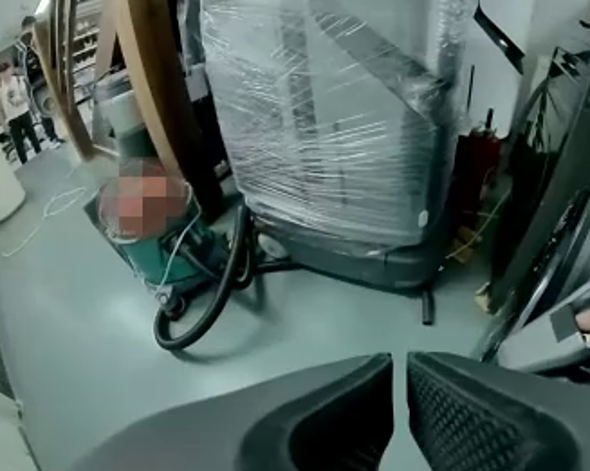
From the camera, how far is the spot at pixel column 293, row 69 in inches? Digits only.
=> 21.1
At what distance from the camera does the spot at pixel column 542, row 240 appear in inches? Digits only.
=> 17.4
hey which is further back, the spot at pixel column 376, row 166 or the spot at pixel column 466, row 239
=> spot at pixel column 466, row 239
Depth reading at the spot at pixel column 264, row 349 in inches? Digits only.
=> 34.8
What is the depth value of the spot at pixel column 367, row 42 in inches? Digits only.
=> 17.3
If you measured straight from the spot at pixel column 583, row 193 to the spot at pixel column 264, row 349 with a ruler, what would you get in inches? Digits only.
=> 38.0
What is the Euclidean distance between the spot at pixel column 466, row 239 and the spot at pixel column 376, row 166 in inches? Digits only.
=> 26.0
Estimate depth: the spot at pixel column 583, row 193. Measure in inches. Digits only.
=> 12.5
